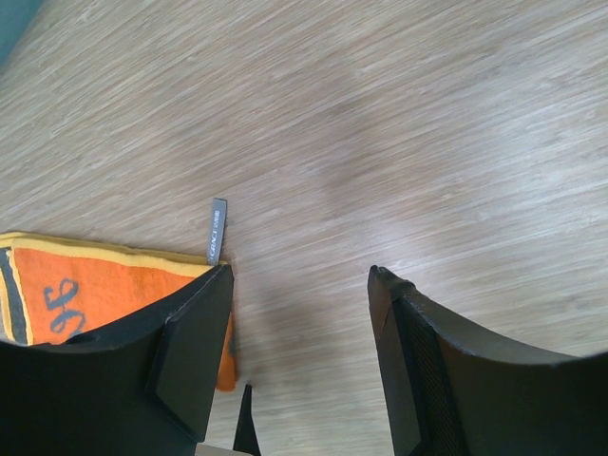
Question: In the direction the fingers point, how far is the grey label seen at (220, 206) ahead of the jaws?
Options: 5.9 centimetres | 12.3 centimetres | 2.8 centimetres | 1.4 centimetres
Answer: 12.3 centimetres

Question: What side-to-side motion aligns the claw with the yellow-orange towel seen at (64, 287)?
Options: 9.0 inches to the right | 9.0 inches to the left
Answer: 9.0 inches to the left

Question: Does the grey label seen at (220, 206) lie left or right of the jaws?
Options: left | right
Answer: left

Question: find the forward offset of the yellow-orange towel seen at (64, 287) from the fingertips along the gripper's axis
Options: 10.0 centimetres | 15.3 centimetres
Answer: 10.0 centimetres

